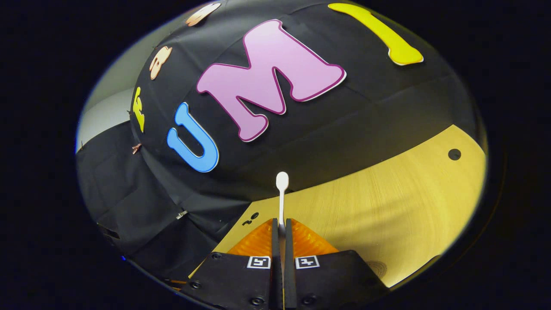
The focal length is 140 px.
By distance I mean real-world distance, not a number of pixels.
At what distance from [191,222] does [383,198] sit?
1.213 m

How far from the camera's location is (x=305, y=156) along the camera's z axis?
16.92 inches

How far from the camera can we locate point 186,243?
709mm

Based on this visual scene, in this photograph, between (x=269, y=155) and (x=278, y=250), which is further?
(x=269, y=155)

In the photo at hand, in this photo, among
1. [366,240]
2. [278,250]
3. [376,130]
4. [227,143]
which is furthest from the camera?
[227,143]

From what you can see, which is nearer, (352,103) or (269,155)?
(352,103)

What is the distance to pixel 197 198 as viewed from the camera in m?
0.774

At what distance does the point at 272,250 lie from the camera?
0.266 feet

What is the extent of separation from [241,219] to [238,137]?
1.681ft

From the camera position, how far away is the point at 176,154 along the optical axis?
0.592m

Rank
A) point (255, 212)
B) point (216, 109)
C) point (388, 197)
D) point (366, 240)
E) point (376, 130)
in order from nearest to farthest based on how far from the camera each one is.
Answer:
point (366, 240), point (388, 197), point (376, 130), point (216, 109), point (255, 212)

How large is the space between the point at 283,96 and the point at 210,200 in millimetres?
787

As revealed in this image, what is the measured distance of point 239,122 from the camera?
15.74 inches

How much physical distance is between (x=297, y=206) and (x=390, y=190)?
341 mm

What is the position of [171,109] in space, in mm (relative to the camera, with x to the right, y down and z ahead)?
(-451, -242, 429)

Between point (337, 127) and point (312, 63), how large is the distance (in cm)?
20.2

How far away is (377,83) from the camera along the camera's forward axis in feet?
0.746

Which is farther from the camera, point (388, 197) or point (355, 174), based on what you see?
point (355, 174)

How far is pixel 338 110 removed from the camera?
1.018ft

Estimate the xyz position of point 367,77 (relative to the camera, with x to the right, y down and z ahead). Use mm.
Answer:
(226, -230, 229)

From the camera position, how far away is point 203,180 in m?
0.658

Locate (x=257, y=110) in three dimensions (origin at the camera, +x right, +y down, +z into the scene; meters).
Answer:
(-0.053, -0.152, 0.364)

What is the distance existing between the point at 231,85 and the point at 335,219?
1.696 ft
